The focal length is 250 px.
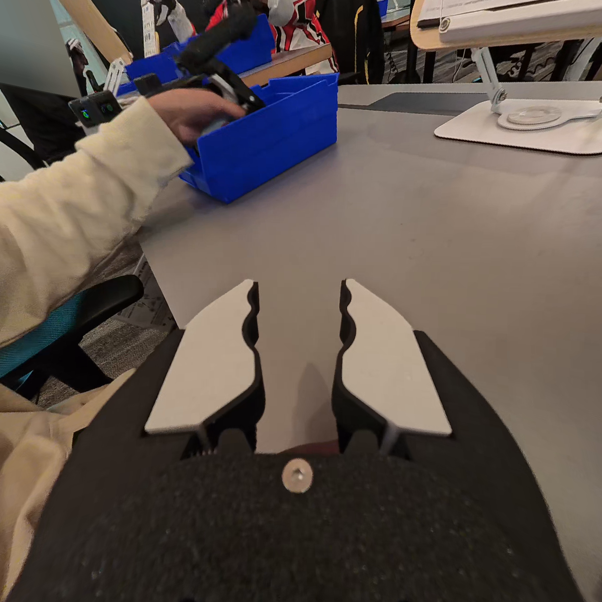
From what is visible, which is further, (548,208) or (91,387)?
(91,387)

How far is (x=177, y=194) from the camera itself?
0.502 m

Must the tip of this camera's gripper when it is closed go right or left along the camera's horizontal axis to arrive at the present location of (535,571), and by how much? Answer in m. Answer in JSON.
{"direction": "right", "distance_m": 0.039}

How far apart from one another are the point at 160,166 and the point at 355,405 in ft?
1.370

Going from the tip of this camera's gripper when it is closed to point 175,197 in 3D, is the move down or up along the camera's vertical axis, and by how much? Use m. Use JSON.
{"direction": "up", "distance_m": 0.194}

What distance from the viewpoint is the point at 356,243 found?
0.287 m

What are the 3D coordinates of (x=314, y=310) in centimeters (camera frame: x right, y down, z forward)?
(1.2, 0.9, 23.6)

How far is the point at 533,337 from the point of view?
177 millimetres

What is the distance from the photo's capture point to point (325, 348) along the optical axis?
208mm

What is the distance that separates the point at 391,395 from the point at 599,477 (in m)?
0.151

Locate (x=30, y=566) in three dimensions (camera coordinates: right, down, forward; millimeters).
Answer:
(-44, 44, 41)

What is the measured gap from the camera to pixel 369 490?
0.155ft

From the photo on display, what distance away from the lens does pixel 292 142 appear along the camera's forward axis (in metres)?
0.437

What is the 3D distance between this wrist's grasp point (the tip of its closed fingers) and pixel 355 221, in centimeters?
20.5

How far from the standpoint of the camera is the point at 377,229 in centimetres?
29.5

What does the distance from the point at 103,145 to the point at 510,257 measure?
0.472 m

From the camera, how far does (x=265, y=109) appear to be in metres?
0.376

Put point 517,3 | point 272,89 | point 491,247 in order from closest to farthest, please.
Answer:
point 491,247
point 517,3
point 272,89

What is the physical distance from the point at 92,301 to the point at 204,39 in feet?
1.328

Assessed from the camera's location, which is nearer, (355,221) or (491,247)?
(491,247)

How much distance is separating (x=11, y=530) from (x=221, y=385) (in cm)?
27.6

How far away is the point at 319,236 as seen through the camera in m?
0.312

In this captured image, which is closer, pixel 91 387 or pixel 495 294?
pixel 495 294

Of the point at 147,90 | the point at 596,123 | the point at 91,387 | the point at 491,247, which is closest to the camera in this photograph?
the point at 491,247

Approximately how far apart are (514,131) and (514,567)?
0.517m

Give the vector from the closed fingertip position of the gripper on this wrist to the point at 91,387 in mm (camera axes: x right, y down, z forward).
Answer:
(-362, 158, 293)

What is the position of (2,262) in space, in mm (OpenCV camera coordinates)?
(-335, -43, 283)
